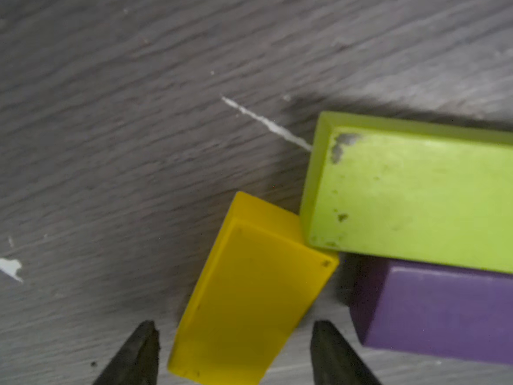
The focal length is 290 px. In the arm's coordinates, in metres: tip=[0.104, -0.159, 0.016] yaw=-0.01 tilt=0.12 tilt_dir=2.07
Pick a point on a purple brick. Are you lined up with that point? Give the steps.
Purple brick: pixel (487, 316)
Spot straight below the gripper: (230, 340)
Offset right in the picture: about 0.068 m
Offset up in the picture: about 0.021 m
Picture right, in the arm's axes = (cos(yaw), sin(yaw)) = (cos(-0.01), sin(-0.01)) = (1.000, -0.010)
Picture up, in the arm's axes = (-sin(yaw), cos(yaw)) = (0.010, 1.000)
Move = offset right * picture right + offset up * picture up = 0.068 * (1.000, -0.010) + 0.021 * (0.010, 1.000) = (0.068, 0.020) m
Goal = tip + move = (0.104, -0.159) + (0.068, 0.020) = (0.172, -0.139) m
Distance to move = sqrt(0.068^2 + 0.020^2) = 0.071 m
Lined up (within 0.02 m)? 0.071 >= 0.02, so no
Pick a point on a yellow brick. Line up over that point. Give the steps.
Yellow brick: pixel (245, 299)
Spot straight below the gripper: (230, 340)
Offset right in the picture: about 0.005 m
Offset up in the picture: about 0.021 m
Picture right, in the arm's axes = (cos(yaw), sin(yaw)) = (cos(-0.01), sin(-0.01)) = (1.000, -0.010)
Picture up, in the arm's axes = (-sin(yaw), cos(yaw)) = (0.010, 1.000)
Move = offset right * picture right + offset up * picture up = 0.005 * (1.000, -0.010) + 0.021 * (0.010, 1.000) = (0.005, 0.021) m
Goal = tip + move = (0.104, -0.159) + (0.005, 0.021) = (0.109, -0.138) m
Distance to move = sqrt(0.005^2 + 0.021^2) = 0.022 m
Lined up before the move (within 0.02 m)? 0.022 >= 0.02, so no
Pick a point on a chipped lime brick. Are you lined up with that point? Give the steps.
Chipped lime brick: pixel (447, 194)
Spot straight below the gripper: (230, 340)
Offset right in the picture: about 0.048 m
Offset up in the picture: about 0.053 m
Picture right, in the arm's axes = (cos(yaw), sin(yaw)) = (cos(-0.01), sin(-0.01)) = (1.000, -0.010)
Picture up, in the arm's axes = (-sin(yaw), cos(yaw)) = (0.010, 1.000)
Move = offset right * picture right + offset up * picture up = 0.048 * (1.000, -0.010) + 0.053 * (0.010, 1.000) = (0.049, 0.053) m
Goal = tip + move = (0.104, -0.159) + (0.049, 0.053) = (0.153, -0.106) m
Distance to move = sqrt(0.049^2 + 0.053^2) = 0.072 m
Lined up (within 0.02 m)? 0.072 >= 0.02, so no
